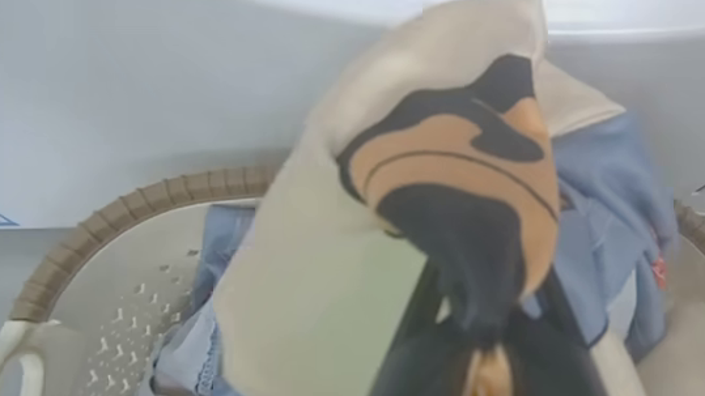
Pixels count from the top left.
The nearer to the camera, of the spot at pixel (47, 303) and the spot at pixel (209, 12), is the spot at pixel (209, 12).
The nearer to the camera, of the spot at pixel (46, 378) and the spot at pixel (71, 46), is the spot at pixel (71, 46).
The nearer to the camera, of the spot at pixel (165, 165) and the spot at pixel (88, 28), is the spot at pixel (88, 28).
The estimated depth of the spot at pixel (182, 190) from the camera is 26 cm.
